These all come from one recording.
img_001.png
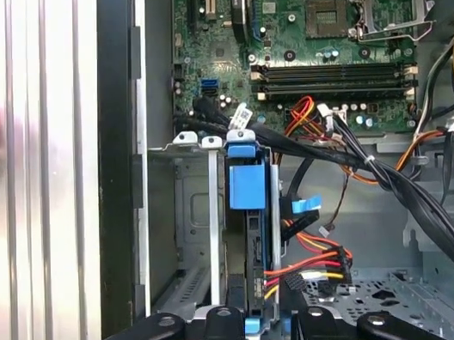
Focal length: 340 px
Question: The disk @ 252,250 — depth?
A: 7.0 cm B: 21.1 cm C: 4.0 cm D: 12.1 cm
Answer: B

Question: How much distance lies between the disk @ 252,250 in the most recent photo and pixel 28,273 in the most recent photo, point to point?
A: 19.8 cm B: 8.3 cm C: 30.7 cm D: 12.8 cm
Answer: C

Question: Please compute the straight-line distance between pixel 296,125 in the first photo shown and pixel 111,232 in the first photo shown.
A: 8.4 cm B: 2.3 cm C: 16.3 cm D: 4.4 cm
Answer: C

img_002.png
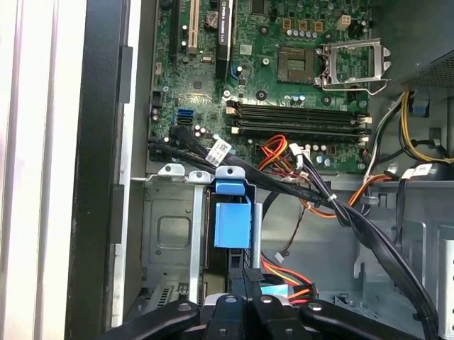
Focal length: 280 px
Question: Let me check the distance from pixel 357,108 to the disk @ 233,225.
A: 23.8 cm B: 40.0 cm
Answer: A

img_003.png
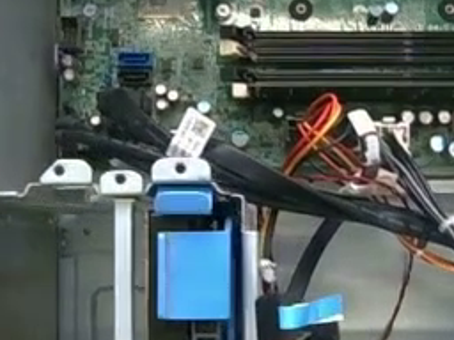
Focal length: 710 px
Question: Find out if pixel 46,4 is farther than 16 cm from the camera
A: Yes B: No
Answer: A

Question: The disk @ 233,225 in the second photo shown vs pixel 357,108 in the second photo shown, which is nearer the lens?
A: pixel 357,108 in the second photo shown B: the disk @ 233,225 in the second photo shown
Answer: B

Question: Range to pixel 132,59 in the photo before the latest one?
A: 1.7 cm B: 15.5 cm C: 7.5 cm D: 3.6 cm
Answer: B

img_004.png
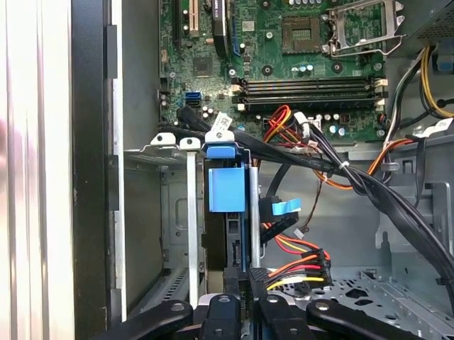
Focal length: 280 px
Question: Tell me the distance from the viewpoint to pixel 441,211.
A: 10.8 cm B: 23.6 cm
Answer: B

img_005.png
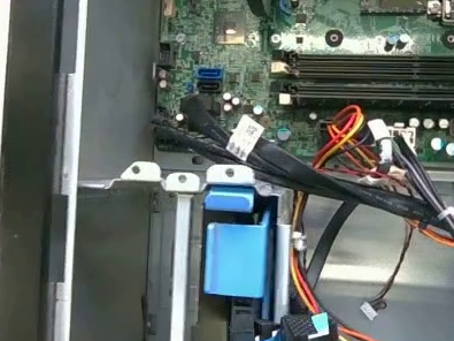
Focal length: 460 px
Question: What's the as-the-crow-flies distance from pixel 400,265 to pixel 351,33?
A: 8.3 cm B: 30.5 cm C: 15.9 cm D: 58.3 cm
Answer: C

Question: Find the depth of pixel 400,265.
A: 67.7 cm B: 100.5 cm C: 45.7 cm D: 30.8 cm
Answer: D

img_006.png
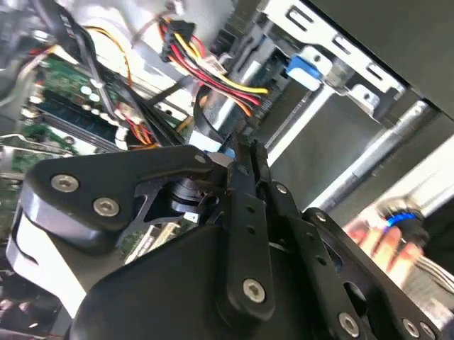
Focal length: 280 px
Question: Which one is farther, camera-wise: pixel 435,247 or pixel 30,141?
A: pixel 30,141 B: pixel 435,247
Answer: B

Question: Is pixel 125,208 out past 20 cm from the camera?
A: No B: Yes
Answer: A

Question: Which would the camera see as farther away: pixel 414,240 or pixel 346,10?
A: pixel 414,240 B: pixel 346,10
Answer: A

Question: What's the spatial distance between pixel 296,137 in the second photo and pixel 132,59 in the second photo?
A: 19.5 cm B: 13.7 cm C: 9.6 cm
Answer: A

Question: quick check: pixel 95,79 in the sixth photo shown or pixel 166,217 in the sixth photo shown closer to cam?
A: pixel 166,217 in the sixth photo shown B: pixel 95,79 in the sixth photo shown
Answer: A

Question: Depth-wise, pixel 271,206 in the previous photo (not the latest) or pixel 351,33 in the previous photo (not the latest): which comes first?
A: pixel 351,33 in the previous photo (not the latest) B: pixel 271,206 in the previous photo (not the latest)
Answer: B

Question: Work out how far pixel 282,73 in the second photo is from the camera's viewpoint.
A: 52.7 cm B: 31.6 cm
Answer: B

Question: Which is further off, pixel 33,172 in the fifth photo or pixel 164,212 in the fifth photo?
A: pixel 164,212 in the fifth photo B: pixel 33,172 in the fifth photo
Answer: A

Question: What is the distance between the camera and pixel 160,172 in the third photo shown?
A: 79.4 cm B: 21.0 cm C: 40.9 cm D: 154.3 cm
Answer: B

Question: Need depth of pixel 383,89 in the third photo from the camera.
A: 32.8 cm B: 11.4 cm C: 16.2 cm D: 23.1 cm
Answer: A

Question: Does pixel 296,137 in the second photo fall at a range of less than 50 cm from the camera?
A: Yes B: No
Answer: A

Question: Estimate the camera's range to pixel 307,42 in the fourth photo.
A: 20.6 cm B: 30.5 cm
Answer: B

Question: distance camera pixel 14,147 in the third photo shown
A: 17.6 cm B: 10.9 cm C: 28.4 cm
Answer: C

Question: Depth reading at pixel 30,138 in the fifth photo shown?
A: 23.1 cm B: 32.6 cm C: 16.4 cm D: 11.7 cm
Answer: C

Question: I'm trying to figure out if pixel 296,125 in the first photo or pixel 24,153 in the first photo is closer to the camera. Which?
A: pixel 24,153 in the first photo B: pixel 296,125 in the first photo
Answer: B

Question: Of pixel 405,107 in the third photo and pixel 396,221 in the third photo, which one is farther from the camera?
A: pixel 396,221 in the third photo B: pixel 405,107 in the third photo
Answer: B

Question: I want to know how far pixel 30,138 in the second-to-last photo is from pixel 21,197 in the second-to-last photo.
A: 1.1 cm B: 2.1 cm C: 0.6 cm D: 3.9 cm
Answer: B

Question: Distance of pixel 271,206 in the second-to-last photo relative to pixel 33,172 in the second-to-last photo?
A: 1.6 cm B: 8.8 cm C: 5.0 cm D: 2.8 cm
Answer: B

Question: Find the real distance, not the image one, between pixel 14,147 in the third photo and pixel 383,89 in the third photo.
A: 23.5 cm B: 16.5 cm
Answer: B

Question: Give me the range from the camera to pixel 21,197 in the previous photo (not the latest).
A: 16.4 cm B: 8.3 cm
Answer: A

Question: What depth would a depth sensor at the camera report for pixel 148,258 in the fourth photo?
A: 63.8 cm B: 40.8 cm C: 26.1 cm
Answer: C

